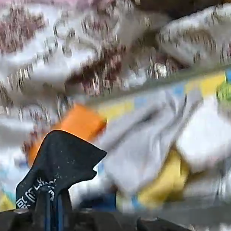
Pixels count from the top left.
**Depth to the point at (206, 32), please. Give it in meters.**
0.449

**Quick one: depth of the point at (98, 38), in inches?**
23.2

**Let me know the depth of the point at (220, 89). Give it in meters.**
0.365

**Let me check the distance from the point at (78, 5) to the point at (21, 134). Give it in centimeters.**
55.7

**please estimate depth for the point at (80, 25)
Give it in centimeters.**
62.3

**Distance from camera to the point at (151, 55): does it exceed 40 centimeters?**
yep

